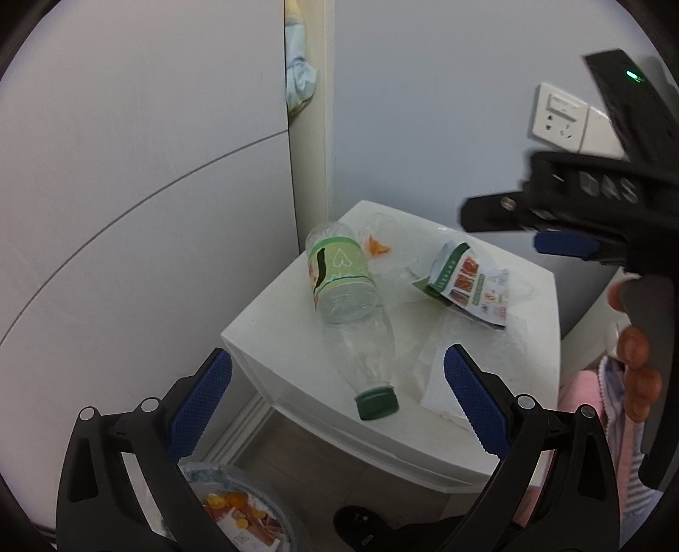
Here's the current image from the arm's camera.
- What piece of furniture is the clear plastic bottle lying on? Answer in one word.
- Nightstand
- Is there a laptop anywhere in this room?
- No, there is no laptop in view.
- Which one's nearer, the white nightstand at pixel [288, 339] or the orange scrap at pixel [376, 249]? Tell me briefly.
- The white nightstand is closer to the camera.
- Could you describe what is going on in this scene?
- A white nightstand in the corner of a room holds an empty plastic bottle with a green cap, a crumpled green-and-white packet, a tissue and an orange scrap. A bin with rubbish in it sits on the floor to the lower left, and a white wardrobe stands on the left. Dark gripper jaws with blue pads reach in from the bottom, and a hand holds another dark gripper-like device on the right.
- Between the orange scrap at pixel [376, 249] and the wardrobe door at pixel [127, 191], what's the distance? Tell me briefly.
- About 13 inches.
